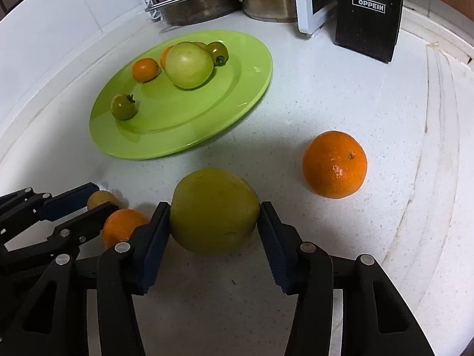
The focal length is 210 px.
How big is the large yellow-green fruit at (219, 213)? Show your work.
Physical span: about 4.5 cm
Endpoints: (171, 202), (256, 222)
Span in pixels = sqrt((256 - 171)^2 + (222 - 202)^2) = 87 px
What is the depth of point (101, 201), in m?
0.14
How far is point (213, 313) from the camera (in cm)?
10.0
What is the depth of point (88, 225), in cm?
11.9
